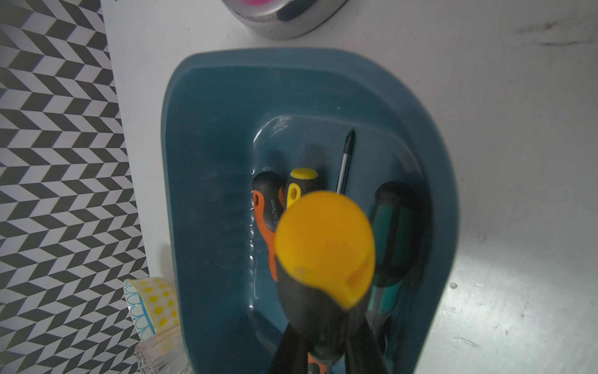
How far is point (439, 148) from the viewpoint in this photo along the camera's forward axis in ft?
0.180

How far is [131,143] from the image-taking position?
0.351 m

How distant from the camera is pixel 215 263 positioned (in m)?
0.188

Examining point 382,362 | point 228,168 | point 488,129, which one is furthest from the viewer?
point 228,168

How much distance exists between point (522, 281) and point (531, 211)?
33 millimetres

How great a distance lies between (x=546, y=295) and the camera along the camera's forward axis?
0.097 m

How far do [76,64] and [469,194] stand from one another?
0.501 meters

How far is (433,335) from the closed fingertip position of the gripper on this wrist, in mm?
83

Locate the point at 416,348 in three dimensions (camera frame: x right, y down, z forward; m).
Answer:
(0.035, 0.049, 0.071)

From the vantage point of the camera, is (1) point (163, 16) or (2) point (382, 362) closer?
(2) point (382, 362)

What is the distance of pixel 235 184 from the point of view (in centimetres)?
17.8

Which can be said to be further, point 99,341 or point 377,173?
point 99,341

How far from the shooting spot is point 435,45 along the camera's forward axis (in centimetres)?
10.1

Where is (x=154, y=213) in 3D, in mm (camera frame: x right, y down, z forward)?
(-274, 30, 357)

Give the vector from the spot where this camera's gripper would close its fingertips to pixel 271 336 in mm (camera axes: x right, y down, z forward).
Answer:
(-48, 82, 116)

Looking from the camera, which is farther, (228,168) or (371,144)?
(228,168)

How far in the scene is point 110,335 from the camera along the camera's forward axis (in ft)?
1.381

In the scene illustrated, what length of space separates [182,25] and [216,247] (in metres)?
0.212

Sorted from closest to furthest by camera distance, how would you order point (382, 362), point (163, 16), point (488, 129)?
point (382, 362) → point (488, 129) → point (163, 16)

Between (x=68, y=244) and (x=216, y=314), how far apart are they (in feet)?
1.146

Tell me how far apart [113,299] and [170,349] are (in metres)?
0.286

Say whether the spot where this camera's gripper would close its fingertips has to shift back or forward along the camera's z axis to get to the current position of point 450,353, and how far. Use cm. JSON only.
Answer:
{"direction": "forward", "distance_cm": 3.2}

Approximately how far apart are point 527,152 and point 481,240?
42mm

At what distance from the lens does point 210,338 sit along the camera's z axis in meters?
0.184

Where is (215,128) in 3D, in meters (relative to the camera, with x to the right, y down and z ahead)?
(-0.070, -0.044, 0.148)

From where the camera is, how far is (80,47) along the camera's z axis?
0.304 metres

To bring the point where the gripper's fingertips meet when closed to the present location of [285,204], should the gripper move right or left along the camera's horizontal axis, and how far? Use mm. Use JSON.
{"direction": "left", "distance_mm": 23}
